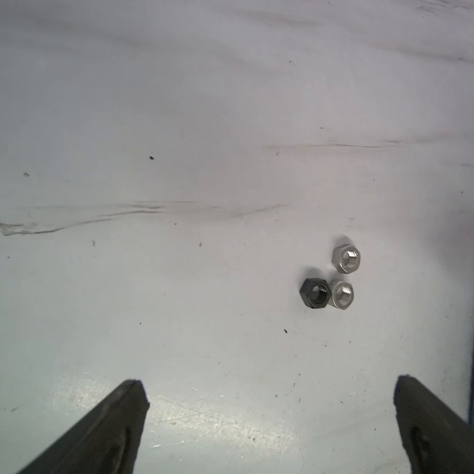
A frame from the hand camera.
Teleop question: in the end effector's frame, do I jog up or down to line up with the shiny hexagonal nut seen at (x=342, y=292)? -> In the tool frame, the vertical direction toward the shiny hexagonal nut seen at (x=342, y=292) is down.
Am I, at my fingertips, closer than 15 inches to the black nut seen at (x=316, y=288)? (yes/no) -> yes
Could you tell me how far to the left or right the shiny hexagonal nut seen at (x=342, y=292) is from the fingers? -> 3.1 inches to the right to line up with the shiny hexagonal nut seen at (x=342, y=292).
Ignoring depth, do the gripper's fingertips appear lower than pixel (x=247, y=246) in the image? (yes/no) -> Yes.
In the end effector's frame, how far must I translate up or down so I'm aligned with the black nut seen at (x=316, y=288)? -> The up/down move of the end effector in its own frame that lines it up with the black nut seen at (x=316, y=288) is 2.3 inches down.
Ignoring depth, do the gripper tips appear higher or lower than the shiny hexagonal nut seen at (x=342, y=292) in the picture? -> The gripper tips are lower in the picture.
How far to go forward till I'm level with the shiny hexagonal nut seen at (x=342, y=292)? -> The shiny hexagonal nut seen at (x=342, y=292) is 5.5 inches ahead.
